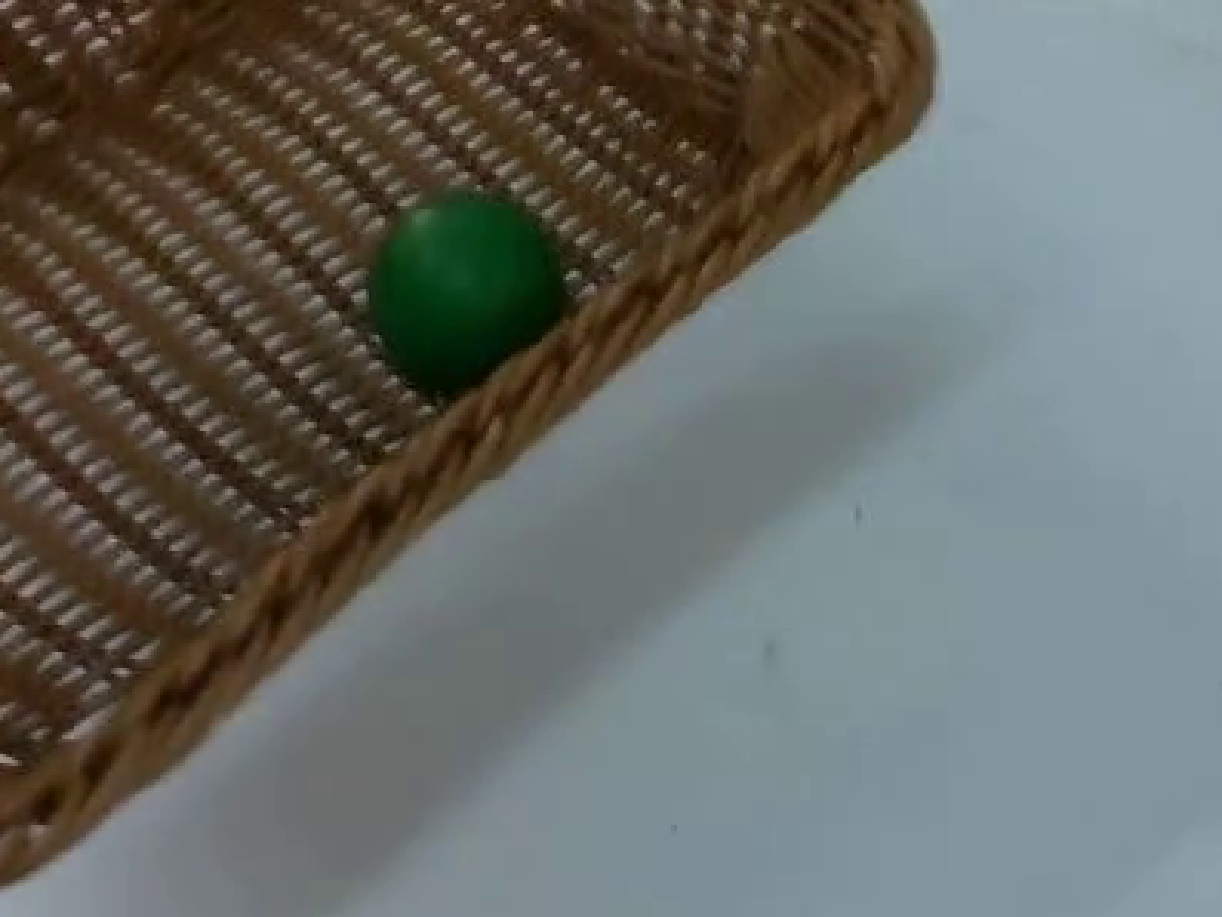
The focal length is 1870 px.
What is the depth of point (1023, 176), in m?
0.678
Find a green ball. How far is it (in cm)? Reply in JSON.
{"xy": [466, 290], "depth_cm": 43.2}
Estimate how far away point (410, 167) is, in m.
0.483
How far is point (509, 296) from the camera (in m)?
0.434
